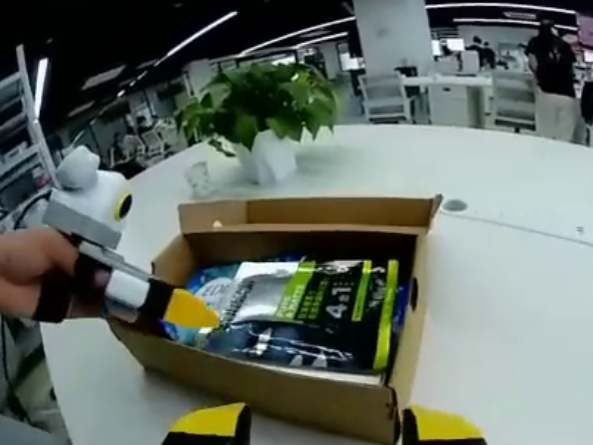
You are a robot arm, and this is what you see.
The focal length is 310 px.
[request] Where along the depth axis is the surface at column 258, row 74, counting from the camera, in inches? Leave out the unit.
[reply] 24.0
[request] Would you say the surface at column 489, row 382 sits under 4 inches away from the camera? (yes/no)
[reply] No.
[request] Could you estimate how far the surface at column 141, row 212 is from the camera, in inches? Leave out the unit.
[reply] 33.6
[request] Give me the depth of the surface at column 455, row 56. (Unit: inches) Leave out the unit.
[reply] 170.6
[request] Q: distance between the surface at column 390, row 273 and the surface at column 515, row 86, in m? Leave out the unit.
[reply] 3.034
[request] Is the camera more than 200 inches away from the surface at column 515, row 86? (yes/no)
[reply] No.
